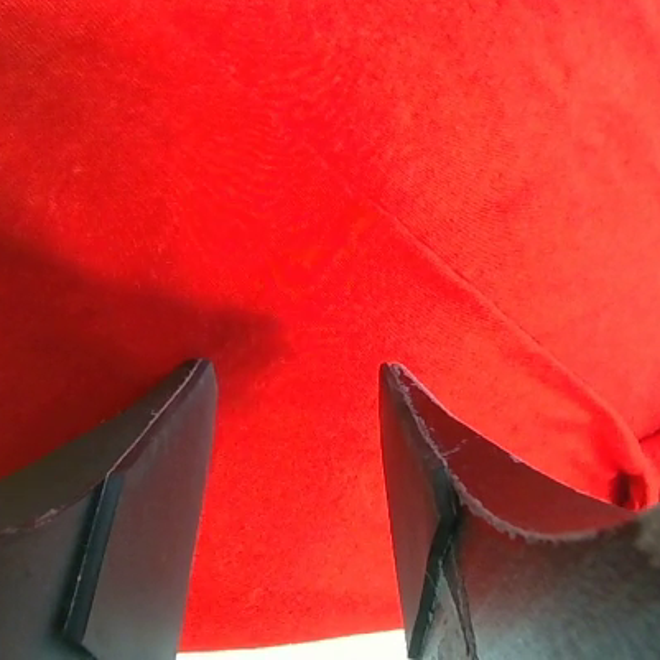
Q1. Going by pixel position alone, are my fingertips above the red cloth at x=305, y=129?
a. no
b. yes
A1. a

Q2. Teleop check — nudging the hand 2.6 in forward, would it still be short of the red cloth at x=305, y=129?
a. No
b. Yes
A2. a

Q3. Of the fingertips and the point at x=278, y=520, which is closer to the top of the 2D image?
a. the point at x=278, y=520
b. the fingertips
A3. b

